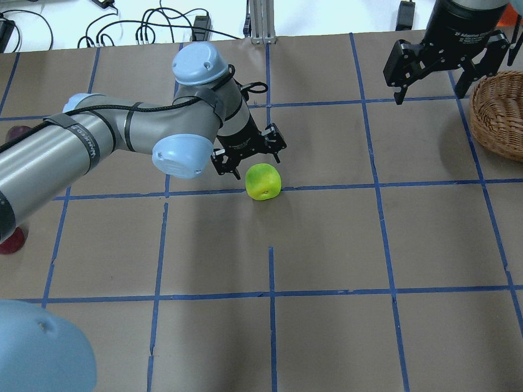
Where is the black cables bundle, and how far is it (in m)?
(144, 27), 1.189 m
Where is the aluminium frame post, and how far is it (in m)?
(262, 11), 0.967 m
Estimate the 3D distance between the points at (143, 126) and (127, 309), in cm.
43.5
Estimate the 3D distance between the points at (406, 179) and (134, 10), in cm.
104.1
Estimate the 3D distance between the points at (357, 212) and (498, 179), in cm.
33.2
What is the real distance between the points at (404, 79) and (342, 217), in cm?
38.0
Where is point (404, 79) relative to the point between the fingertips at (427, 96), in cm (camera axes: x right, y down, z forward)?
-5.3, -1.0, -4.9
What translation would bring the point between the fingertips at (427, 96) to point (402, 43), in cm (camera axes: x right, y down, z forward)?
-6.9, -4.6, -8.6
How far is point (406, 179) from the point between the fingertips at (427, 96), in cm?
32.7
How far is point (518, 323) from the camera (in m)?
0.739
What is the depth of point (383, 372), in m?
0.715
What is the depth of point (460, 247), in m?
0.804
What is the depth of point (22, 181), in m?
0.387
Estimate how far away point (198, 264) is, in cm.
82.5
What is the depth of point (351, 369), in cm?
71.7
